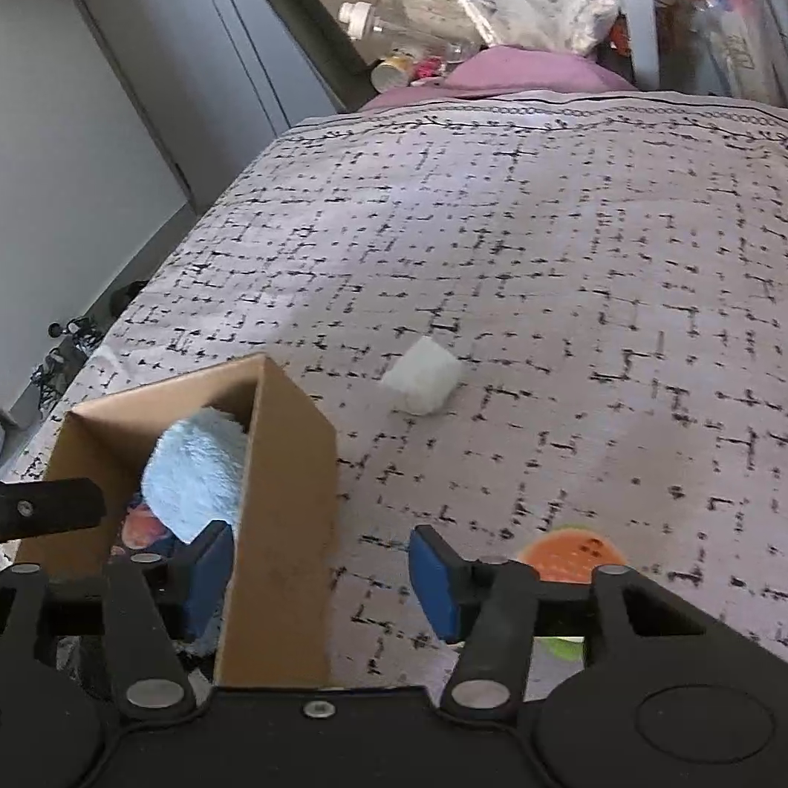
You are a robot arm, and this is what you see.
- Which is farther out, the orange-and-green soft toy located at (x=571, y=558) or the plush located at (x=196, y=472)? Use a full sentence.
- Seen from the camera, of the orange-and-green soft toy located at (x=571, y=558) and the plush located at (x=196, y=472) the further one is the plush.
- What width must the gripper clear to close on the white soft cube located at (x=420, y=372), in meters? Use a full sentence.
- From the image, the width of the white soft cube located at (x=420, y=372) is estimated at 0.043 meters.
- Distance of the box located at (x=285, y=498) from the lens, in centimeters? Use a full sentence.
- The z-distance from the camera to the box located at (x=285, y=498) is 25.1 centimeters.
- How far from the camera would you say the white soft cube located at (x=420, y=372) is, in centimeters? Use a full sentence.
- The white soft cube located at (x=420, y=372) lies at roughly 32.1 centimeters from the camera.
